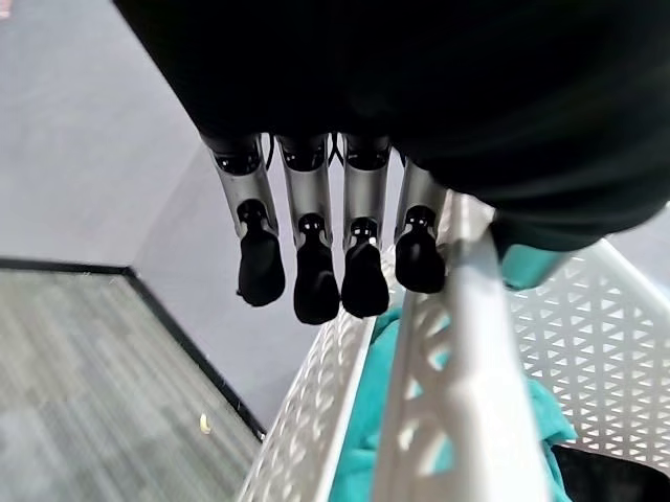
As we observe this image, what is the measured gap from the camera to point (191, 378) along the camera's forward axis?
1.047 meters

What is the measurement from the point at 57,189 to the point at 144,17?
1.192 m

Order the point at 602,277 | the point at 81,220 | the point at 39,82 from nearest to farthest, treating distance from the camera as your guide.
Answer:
1. the point at 602,277
2. the point at 39,82
3. the point at 81,220

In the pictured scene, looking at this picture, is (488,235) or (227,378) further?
(227,378)

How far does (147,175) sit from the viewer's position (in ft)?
3.567

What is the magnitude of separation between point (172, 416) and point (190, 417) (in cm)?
4.9

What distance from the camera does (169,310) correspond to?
1.159 m

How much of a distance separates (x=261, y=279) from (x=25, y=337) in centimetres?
107.2

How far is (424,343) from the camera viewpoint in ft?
0.297

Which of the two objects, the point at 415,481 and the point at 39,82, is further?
the point at 39,82

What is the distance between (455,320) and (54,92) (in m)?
1.133

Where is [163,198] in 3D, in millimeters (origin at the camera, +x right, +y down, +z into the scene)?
(-634, -255, 1171)

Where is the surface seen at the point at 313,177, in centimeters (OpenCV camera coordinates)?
(-0.9, -3.0, 10.7)

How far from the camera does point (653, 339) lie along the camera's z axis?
0.164 metres

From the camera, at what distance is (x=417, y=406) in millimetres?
82

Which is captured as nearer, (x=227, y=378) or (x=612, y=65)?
(x=612, y=65)

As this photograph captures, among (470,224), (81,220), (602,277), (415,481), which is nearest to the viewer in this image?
(415,481)

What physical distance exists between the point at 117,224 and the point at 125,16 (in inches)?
50.79

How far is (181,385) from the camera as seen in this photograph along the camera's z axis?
1009 mm

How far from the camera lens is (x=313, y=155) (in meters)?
0.101

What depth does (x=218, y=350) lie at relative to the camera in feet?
3.530

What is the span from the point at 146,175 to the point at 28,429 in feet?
2.504

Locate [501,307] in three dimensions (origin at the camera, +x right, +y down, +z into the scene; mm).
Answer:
(40, 10, 82)
